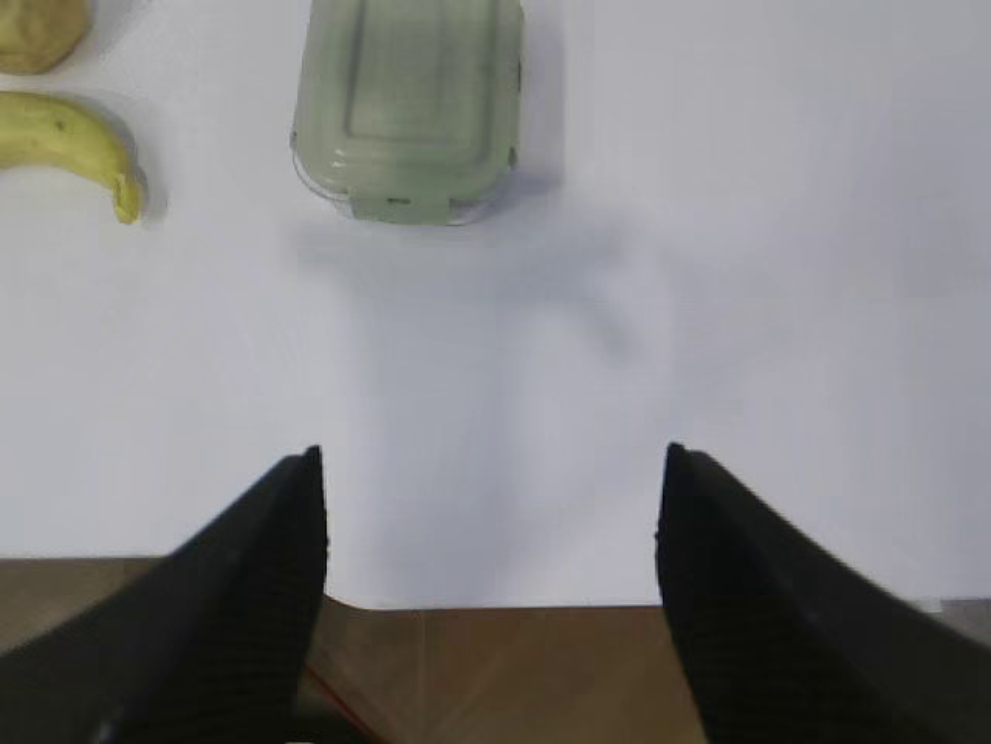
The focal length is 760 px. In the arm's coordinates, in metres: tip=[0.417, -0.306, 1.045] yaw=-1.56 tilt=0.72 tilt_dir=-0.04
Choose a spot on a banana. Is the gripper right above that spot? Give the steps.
Banana: at (47, 130)
Where the gripper would land: (461, 546)
Gap right in the picture ≈ -0.203 m
Gap up in the picture ≈ 0.199 m
Picture right, in the arm's axes = (cos(yaw), sin(yaw)) = (cos(-1.56), sin(-1.56)) = (0.011, -1.000)
Picture up, in the arm's axes = (-sin(yaw), cos(yaw)) = (1.000, 0.011)
Move = gap right * picture right + gap up * picture up = -0.203 * (0.011, -1.000) + 0.199 * (1.000, 0.011) = (0.197, 0.205) m
Target = tip + move = (0.417, -0.306) + (0.197, 0.205) = (0.614, -0.101) m
Length of the move = sqrt(0.197^2 + 0.205^2) = 0.284 m
Lined up (within 0.02 m)? 0.284 >= 0.02, so no
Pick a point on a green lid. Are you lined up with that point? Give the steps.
Green lid: at (408, 112)
Where the gripper would land: (461, 546)
Gap right in the picture ≈ -0.026 m
Gap up in the picture ≈ 0.192 m
Picture right, in the arm's axes = (cos(yaw), sin(yaw)) = (cos(-1.56), sin(-1.56)) = (0.011, -1.000)
Picture up, in the arm's axes = (-sin(yaw), cos(yaw)) = (1.000, 0.011)
Move = gap right * picture right + gap up * picture up = -0.026 * (0.011, -1.000) + 0.192 * (1.000, 0.011) = (0.192, 0.028) m
Target = tip + move = (0.417, -0.306) + (0.192, 0.028) = (0.609, -0.278) m
Length of the move = sqrt(0.192^2 + 0.028^2) = 0.194 m
Lined up (within 0.02 m)? 0.194 >= 0.02, so no
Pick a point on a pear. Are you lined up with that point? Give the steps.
Pear: at (42, 31)
Where the gripper would land: (461, 546)
Gap right in the picture ≈ -0.217 m
Gap up in the picture ≈ 0.260 m
Picture right, in the arm's axes = (cos(yaw), sin(yaw)) = (cos(-1.56), sin(-1.56)) = (0.011, -1.000)
Picture up, in the arm's axes = (-sin(yaw), cos(yaw)) = (1.000, 0.011)
Move = gap right * picture right + gap up * picture up = -0.217 * (0.011, -1.000) + 0.260 * (1.000, 0.011) = (0.258, 0.220) m
Target = tip + move = (0.417, -0.306) + (0.258, 0.220) = (0.675, -0.086) m
Length of the move = sqrt(0.258^2 + 0.220^2) = 0.339 m
Lined up (within 0.02 m)? 0.339 >= 0.02, so no
